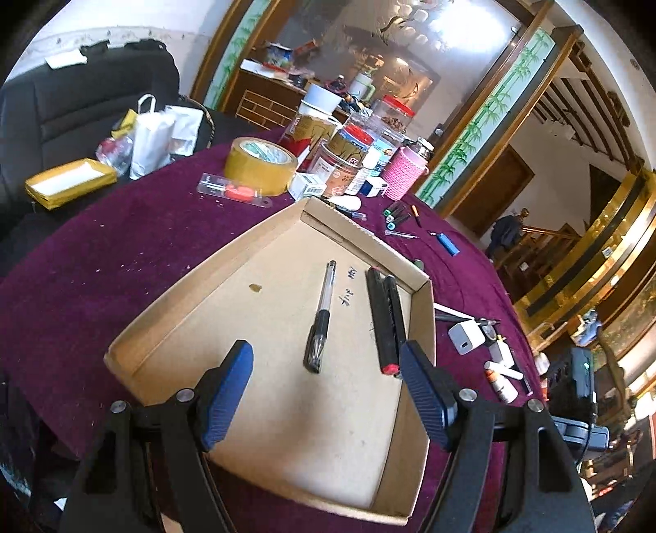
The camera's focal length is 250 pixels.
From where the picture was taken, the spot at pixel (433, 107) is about 43.8 inches away.
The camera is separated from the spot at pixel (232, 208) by 11.5 inches.
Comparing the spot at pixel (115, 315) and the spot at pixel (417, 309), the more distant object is the spot at pixel (417, 309).
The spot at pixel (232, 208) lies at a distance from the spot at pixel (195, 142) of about 34.4 inches.
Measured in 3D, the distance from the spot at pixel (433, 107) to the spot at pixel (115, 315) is 62.7 inches.
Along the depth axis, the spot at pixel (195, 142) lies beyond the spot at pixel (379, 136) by 14.5 inches.
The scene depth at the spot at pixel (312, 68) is 43.5 inches.
